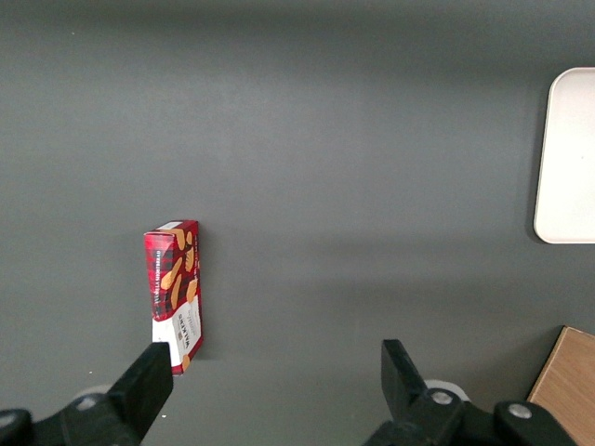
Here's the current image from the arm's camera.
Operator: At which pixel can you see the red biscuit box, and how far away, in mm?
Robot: [176, 294], 476 mm
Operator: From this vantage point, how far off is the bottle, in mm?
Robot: I'd need a view that shows the bottle, and this one doesn't.
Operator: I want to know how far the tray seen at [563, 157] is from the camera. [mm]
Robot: 532 mm.
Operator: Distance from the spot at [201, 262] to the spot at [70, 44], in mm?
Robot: 356 mm.
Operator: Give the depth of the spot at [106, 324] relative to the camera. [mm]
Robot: 562 mm.
